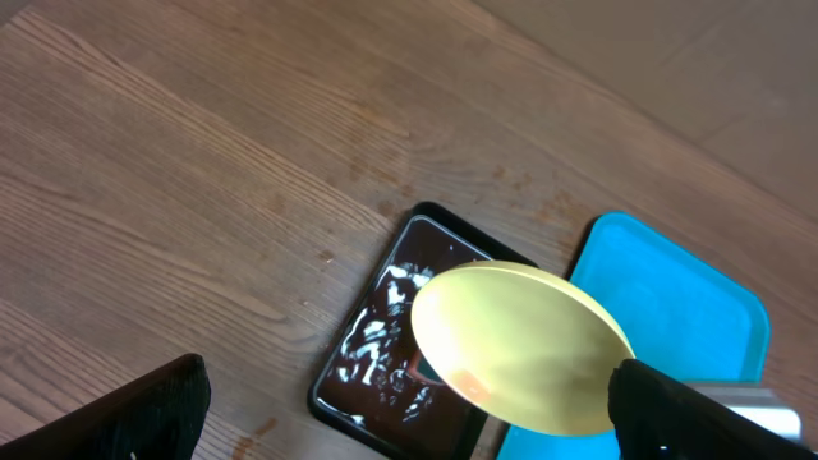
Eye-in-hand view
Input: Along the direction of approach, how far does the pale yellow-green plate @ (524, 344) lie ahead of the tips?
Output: Close to 19.2 centimeters.
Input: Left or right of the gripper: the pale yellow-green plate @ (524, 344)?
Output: right
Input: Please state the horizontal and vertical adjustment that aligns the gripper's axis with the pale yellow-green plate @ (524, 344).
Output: The gripper should go 9.3 centimeters to the right and 15.9 centimeters down.
